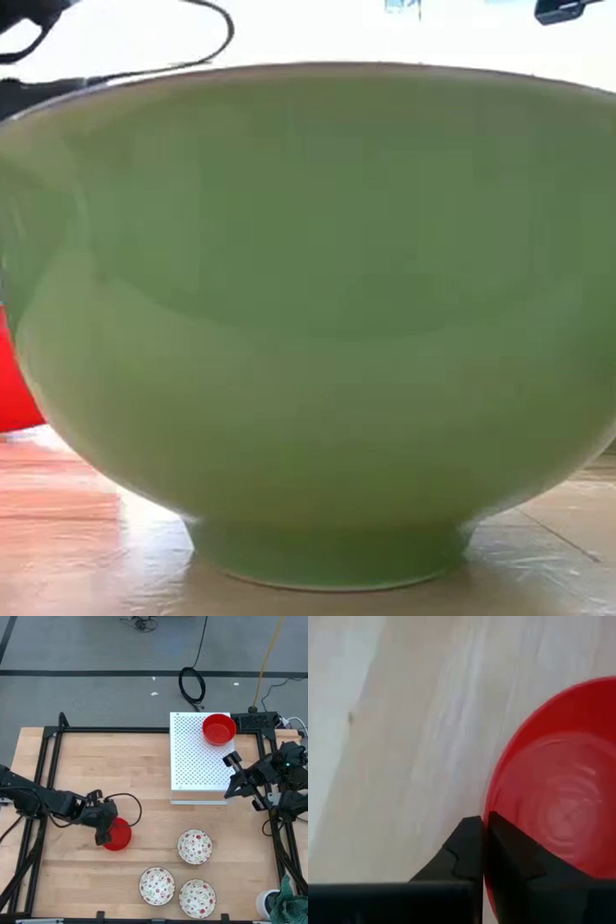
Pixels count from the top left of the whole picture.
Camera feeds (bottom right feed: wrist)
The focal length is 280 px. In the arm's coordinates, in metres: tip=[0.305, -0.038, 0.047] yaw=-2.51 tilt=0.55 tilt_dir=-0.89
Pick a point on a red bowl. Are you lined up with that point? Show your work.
Red bowl: at (595, 788)
Spot straight below the gripper: (473, 824)
Gap right in the image ≈ 0.059 m
Gap up in the image ≈ 0.016 m
Image right, in the arm's axes = (cos(yaw), sin(yaw)) = (cos(-2.51), sin(-2.51)) = (-0.807, -0.590)
Image up, in the arm's axes = (-sin(yaw), cos(yaw)) = (0.590, -0.807)
Move = gap right * image right + gap up * image up = 0.059 * (-0.807, -0.590) + 0.016 * (0.590, -0.807) = (-0.038, -0.048) m
Goal = tip + move = (0.305, -0.038) + (-0.038, -0.048) = (0.267, -0.086) m
Length of the move = sqrt((-0.038)^2 + (-0.048)^2) = 0.061 m
Lined up (within 0.02 m)? 0.061 >= 0.02, so no
